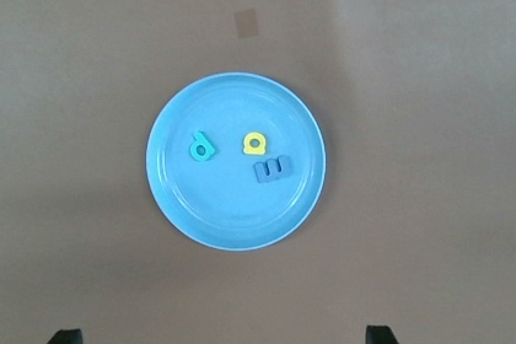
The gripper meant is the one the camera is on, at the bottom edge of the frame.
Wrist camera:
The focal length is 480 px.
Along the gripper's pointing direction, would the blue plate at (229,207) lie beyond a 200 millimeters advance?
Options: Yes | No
Yes
